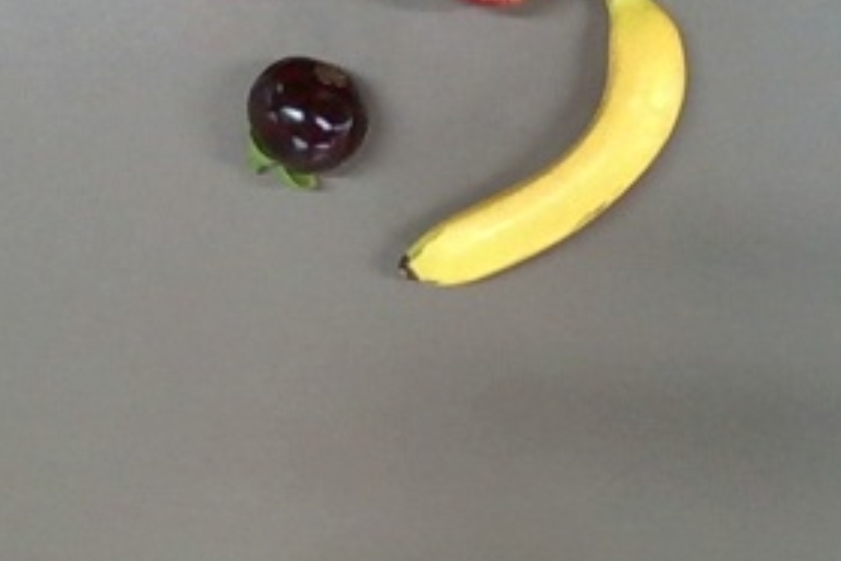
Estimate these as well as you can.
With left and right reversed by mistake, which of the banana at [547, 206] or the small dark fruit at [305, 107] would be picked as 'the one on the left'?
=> the banana
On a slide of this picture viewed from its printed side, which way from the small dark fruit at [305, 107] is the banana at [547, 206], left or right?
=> right
